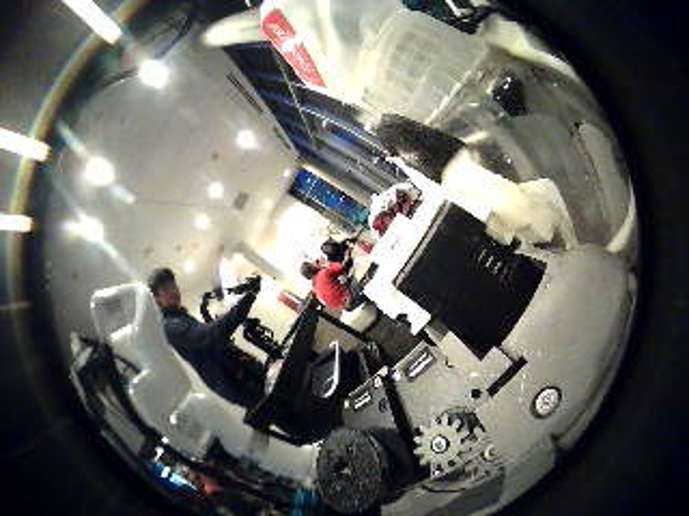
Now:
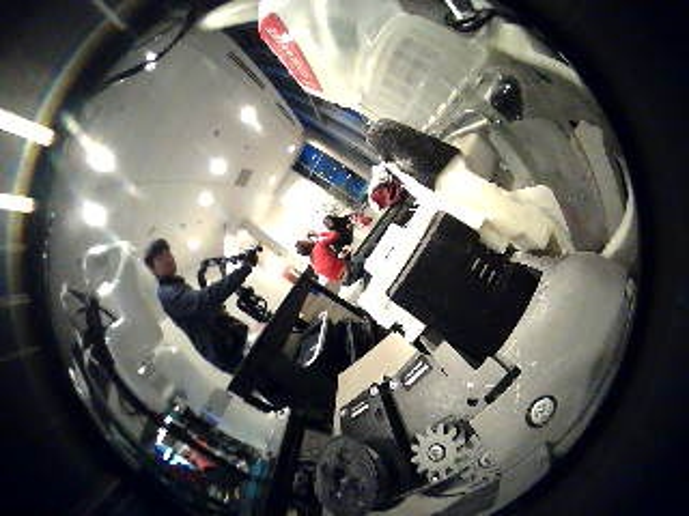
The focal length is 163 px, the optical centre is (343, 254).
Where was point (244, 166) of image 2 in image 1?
[241, 189]
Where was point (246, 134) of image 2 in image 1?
[243, 157]
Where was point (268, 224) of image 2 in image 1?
[264, 248]
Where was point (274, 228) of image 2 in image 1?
[270, 252]
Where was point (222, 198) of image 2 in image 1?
[219, 221]
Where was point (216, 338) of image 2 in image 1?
[227, 372]
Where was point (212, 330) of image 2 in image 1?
[222, 363]
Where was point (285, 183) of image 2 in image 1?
[281, 207]
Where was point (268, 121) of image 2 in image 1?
[264, 145]
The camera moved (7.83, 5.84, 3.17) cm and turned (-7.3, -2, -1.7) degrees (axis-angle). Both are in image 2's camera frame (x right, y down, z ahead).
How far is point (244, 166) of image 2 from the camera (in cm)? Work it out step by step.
Same point in image 1: (241, 189)
Lens distortion: too large to triangulate
Depth ~ 391.3 cm
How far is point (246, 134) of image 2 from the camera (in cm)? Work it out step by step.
Same point in image 1: (243, 157)
Lens distortion: too large to triangulate
Depth ~ 319.1 cm
